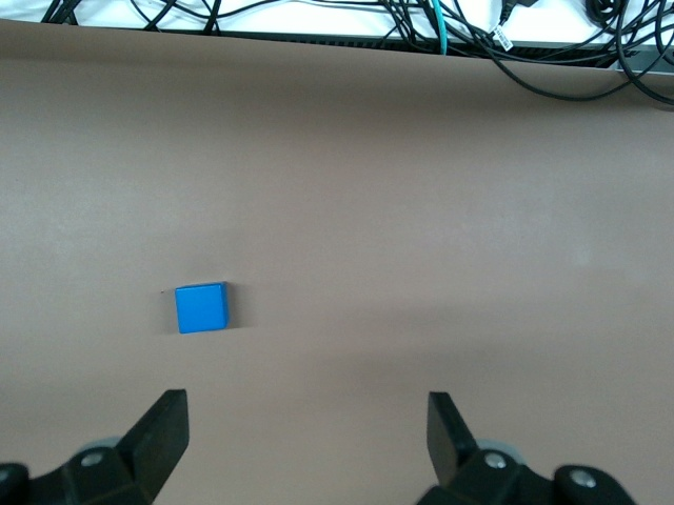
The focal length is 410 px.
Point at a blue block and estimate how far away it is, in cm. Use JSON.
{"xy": [202, 307], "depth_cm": 44.1}
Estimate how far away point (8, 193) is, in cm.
45.1
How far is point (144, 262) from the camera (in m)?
0.475
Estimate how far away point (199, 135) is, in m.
0.487
